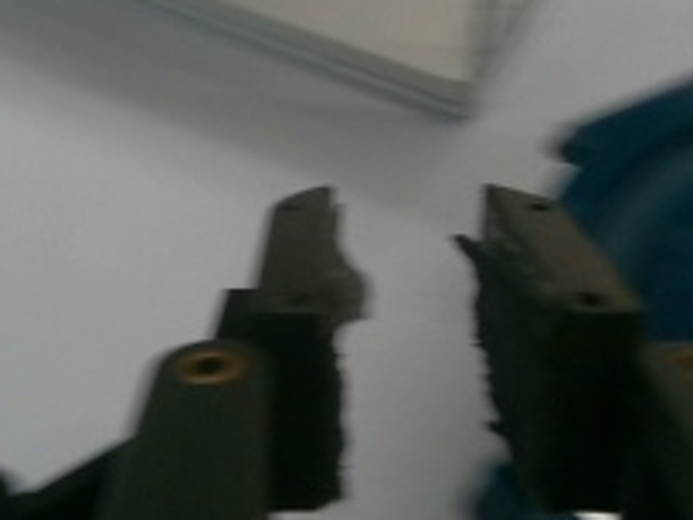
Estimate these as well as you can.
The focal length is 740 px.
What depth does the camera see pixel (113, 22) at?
Approximately 0.284 metres

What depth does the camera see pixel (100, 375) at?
Approximately 0.205 metres

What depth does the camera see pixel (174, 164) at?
Approximately 0.244 metres

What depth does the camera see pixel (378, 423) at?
Approximately 0.194 metres

